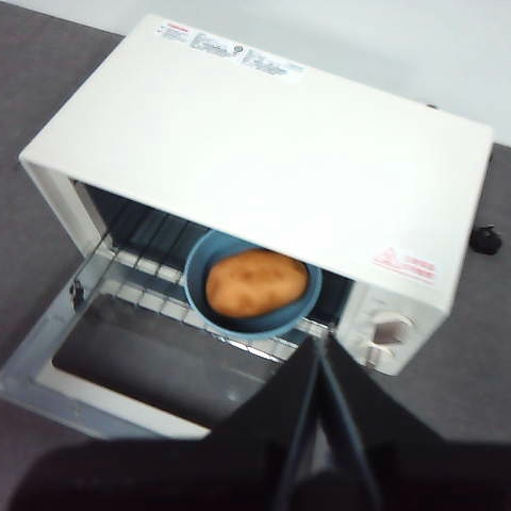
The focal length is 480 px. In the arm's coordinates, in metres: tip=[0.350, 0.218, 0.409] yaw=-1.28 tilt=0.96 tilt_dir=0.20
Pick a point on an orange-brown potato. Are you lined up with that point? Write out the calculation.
Orange-brown potato: at (257, 281)
Where the gripper would land, going straight down: (265, 505)
Gap right in the picture: about -0.025 m
Gap up in the picture: about 0.153 m
Picture right, in the arm's axes = (cos(yaw), sin(yaw)) = (cos(-1.28), sin(-1.28)) = (0.287, -0.958)
Picture up, in the arm's axes = (-sin(yaw), cos(yaw)) = (0.958, 0.287)
Move = gap right * picture right + gap up * picture up = -0.025 * (0.287, -0.958) + 0.153 * (0.958, 0.287) = (0.139, 0.068) m
New position = tip + move = (0.350, 0.218) + (0.139, 0.068) = (0.489, 0.286) m
Distance to move = sqrt(0.139^2 + 0.068^2) = 0.155 m
Lined up (within 0.02 m)? 0.155 >= 0.02, so no
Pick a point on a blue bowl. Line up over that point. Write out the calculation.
Blue bowl: at (216, 245)
Where the gripper would land, going straight down: (265, 505)
Gap right in the picture: about -0.064 m
Gap up in the picture: about 0.188 m
Picture right, in the arm's axes = (cos(yaw), sin(yaw)) = (cos(-1.28), sin(-1.28)) = (0.287, -0.958)
Picture up, in the arm's axes = (-sin(yaw), cos(yaw)) = (0.958, 0.287)
Move = gap right * picture right + gap up * picture up = -0.064 * (0.287, -0.958) + 0.188 * (0.958, 0.287) = (0.162, 0.115) m
New position = tip + move = (0.350, 0.218) + (0.162, 0.115) = (0.512, 0.333) m
Distance to move = sqrt(0.162^2 + 0.115^2) = 0.199 m
Already lined up (within 0.02 m)? 0.199 >= 0.02, so no
